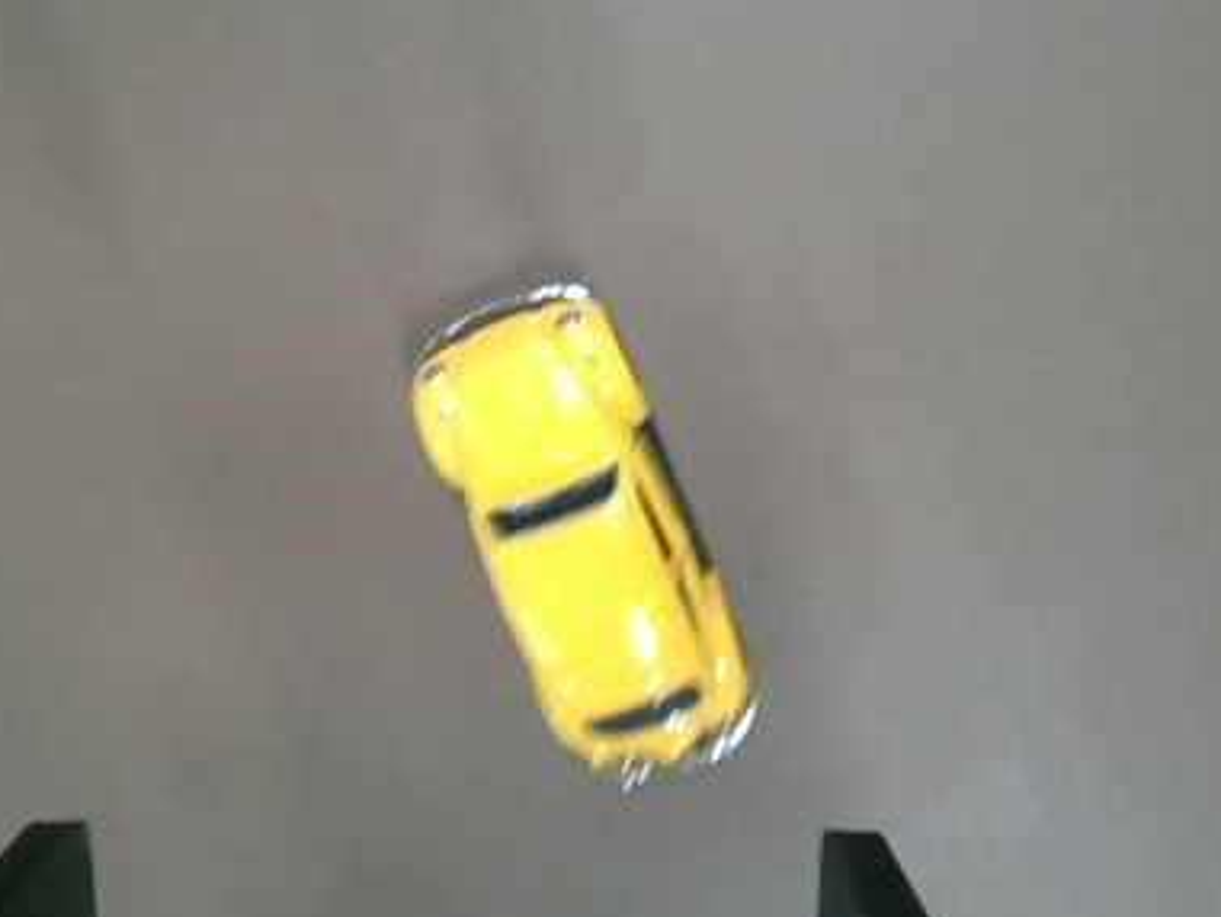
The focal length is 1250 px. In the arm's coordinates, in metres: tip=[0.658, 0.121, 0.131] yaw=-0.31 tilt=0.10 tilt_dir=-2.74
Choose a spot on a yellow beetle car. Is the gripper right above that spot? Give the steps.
Yellow beetle car: at (530, 408)
Where the gripper would land: (526, 614)
Gap right in the image: about 0.001 m
Gap up in the image: about 0.041 m
Image right, in the arm's axes = (cos(yaw), sin(yaw)) = (cos(-0.31), sin(-0.31)) = (0.952, -0.305)
Image up, in the arm's axes = (-sin(yaw), cos(yaw)) = (0.305, 0.952)
Move = gap right * image right + gap up * image up = 0.001 * (0.952, -0.305) + 0.041 * (0.305, 0.952) = (0.013, 0.039) m
Target = tip + move = (0.658, 0.121) + (0.013, 0.039) = (0.671, 0.160) m
Length of the move = sqrt(0.013^2 + 0.039^2) = 0.041 m
Lined up (within 0.02 m)? 0.041 >= 0.02, so no
